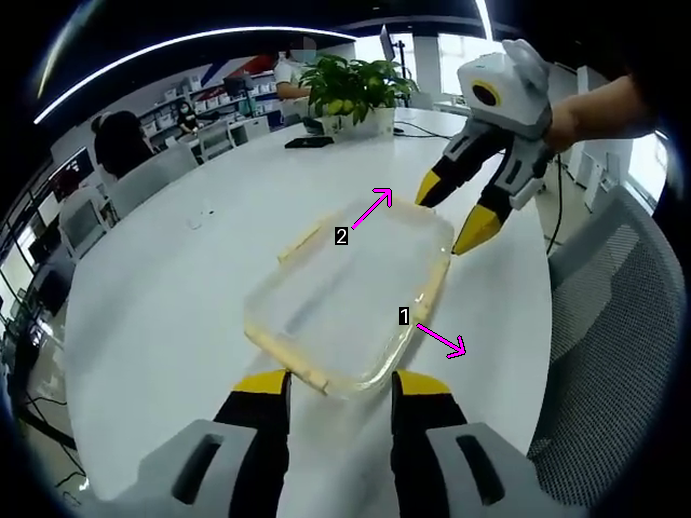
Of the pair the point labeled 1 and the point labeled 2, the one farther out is the point labeled 2.
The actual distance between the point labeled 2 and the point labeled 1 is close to thirty-one centimetres.
